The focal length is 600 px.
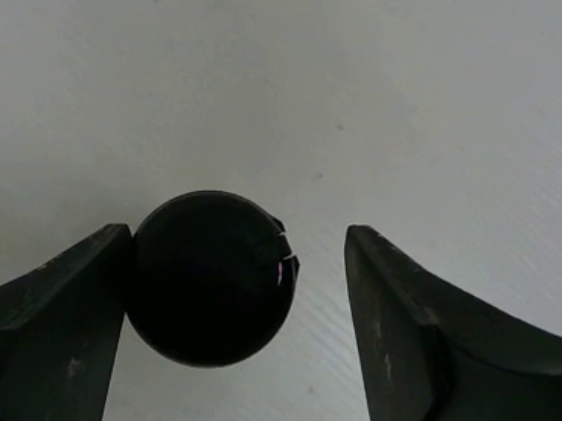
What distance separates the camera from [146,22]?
249 mm

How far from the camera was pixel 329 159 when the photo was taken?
256 millimetres

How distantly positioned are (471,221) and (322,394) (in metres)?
0.098

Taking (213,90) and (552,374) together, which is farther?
(213,90)

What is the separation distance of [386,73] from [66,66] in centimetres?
13.9

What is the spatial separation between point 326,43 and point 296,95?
0.094 ft

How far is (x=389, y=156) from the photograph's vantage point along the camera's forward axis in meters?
0.261

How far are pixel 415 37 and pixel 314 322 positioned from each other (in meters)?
0.136

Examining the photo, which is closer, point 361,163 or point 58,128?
point 58,128

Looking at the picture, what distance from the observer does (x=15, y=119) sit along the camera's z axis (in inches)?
9.22

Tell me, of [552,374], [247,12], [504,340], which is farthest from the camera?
[247,12]

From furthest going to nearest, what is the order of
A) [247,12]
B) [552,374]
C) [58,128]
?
[247,12], [58,128], [552,374]

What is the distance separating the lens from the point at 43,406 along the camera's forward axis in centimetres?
9.1

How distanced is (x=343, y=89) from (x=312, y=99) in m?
0.015

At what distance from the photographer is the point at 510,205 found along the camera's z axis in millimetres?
269

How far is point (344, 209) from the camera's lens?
0.255 metres

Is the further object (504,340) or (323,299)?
(323,299)

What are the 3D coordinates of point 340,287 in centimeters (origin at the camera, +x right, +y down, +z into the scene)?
(2.4, 3.1, 25.0)

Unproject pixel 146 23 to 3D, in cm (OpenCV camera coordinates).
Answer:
(-5.8, -8.1, 24.9)

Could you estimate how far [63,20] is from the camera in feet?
0.796

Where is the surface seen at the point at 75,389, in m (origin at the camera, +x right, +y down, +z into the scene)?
(-0.037, 0.032, 0.106)

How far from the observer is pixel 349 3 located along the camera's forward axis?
0.267 meters

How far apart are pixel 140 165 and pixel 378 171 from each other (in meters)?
0.101
